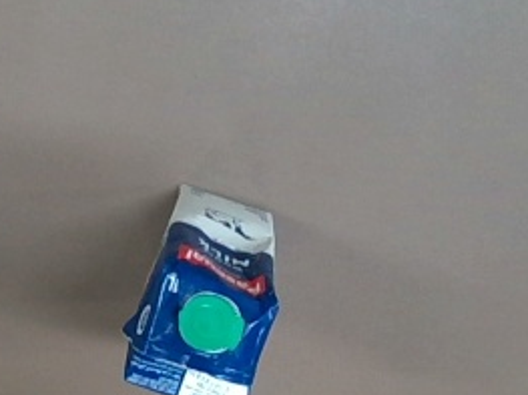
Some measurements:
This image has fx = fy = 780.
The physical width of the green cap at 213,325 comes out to 1.4 in.
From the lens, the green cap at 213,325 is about 16.4 in away.
